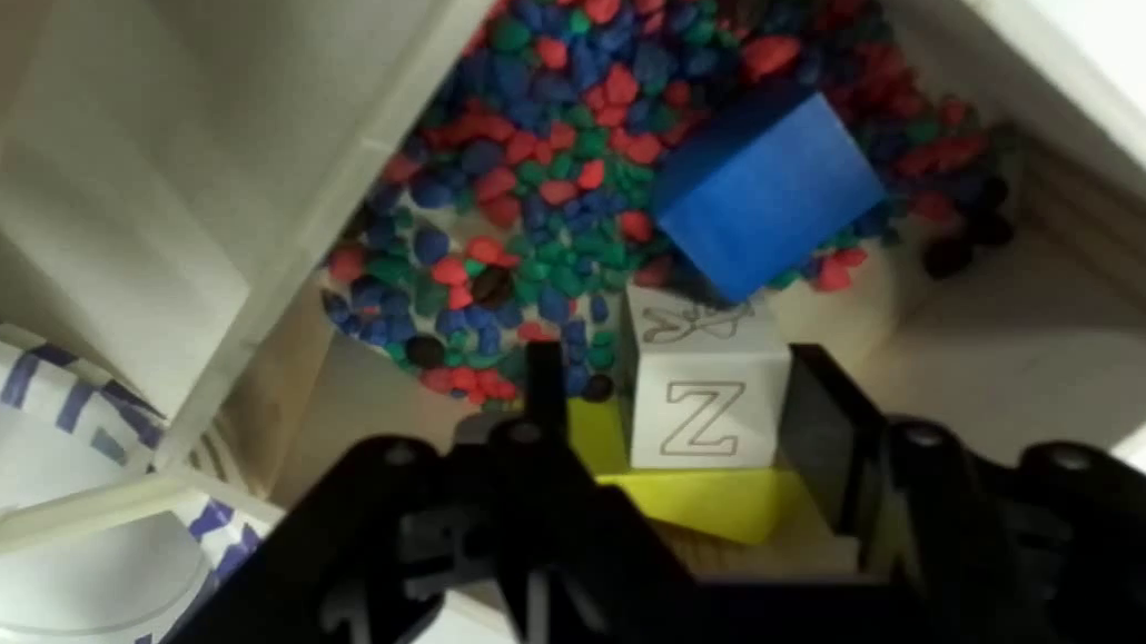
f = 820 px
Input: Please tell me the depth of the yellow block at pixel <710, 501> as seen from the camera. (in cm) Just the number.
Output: 17.1
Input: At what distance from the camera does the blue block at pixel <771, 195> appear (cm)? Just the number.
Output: 15.2
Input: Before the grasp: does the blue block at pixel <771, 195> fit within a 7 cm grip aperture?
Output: yep
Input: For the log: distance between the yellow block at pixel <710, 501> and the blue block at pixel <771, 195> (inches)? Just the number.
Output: 2.6
